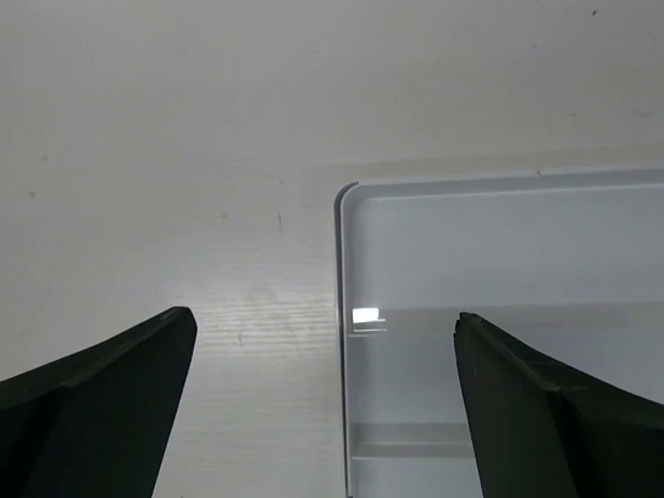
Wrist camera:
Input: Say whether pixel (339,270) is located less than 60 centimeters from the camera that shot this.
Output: Yes
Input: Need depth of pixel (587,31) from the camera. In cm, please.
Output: 36.1 centimeters
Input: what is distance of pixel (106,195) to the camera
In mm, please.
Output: 395 millimeters
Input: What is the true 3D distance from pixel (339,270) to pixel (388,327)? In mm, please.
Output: 61 millimeters
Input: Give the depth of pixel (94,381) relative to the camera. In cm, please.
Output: 9.1 centimeters
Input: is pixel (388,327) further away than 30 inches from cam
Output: No
